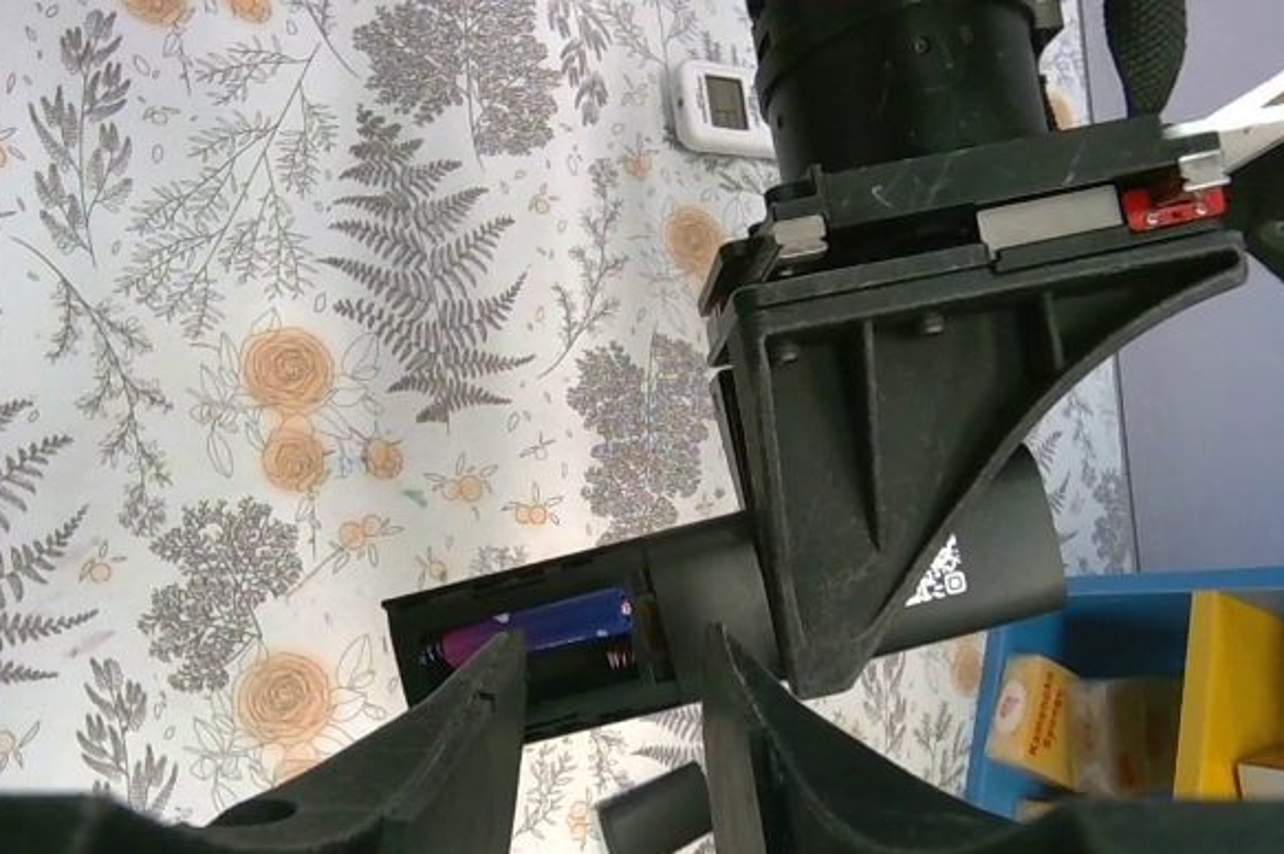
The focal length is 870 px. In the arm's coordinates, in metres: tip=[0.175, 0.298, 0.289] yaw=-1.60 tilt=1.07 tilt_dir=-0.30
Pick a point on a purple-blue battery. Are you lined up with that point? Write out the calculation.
Purple-blue battery: pixel (556, 623)
Where the gripper would land if lowered straight down: (353, 651)
Offset right in the image ≈ 0.006 m
Offset up in the image ≈ 0.006 m
Image right, in the arm's axes = (cos(yaw), sin(yaw)) = (cos(-1.60), sin(-1.60)) = (-0.029, -1.000)
Image up, in the arm's axes = (-sin(yaw), cos(yaw)) = (1.000, -0.029)
Move = offset right × image right + offset up × image up = 0.006 × (-0.029, -1.000) + 0.006 × (1.000, -0.029) = (0.006, -0.006) m
Target = tip + move = (0.175, 0.298) + (0.006, -0.006) = (0.181, 0.292) m
Distance to move = √(0.006² + (-0.006)²) = 0.008 m
Lined up (within 0.02 m)? 0.008 < 0.02, so yes
